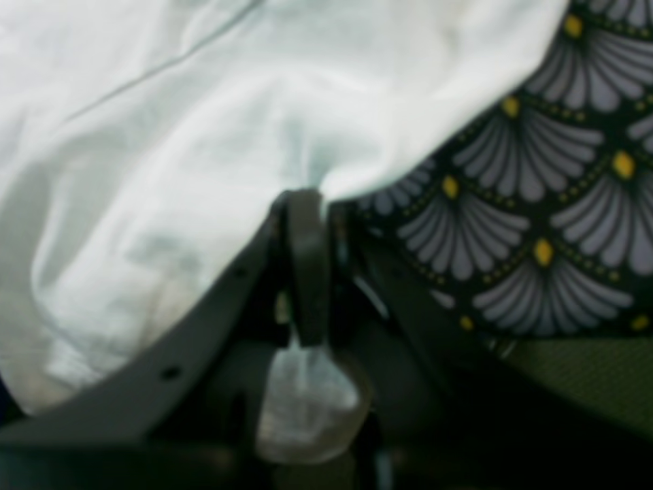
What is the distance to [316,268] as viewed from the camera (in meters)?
0.096

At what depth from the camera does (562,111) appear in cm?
9.7

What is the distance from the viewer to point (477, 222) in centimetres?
10.4

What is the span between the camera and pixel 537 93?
3.90 inches

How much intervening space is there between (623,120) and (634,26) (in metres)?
0.024

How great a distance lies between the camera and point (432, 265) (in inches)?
4.25

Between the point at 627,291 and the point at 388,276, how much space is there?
60 mm

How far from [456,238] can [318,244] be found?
1.58 inches

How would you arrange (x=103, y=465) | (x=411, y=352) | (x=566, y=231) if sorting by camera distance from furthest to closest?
(x=566, y=231), (x=411, y=352), (x=103, y=465)

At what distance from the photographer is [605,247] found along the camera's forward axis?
9.2 cm

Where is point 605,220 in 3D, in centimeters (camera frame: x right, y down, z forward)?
(6.9, -0.6, 9.2)

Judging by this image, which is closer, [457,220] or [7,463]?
[7,463]

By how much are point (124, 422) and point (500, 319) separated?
0.092 meters

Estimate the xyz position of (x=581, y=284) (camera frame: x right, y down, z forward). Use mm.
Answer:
(64, 10, 94)

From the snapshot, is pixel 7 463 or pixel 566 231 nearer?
pixel 7 463

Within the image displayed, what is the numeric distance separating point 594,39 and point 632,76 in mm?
14

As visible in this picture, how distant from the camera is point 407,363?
68 millimetres

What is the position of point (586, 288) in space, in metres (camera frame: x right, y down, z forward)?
(0.065, 0.011, 0.094)

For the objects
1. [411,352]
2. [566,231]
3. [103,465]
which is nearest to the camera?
[103,465]

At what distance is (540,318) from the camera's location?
0.100 m

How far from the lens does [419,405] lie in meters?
0.064

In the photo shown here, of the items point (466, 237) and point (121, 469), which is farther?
point (466, 237)
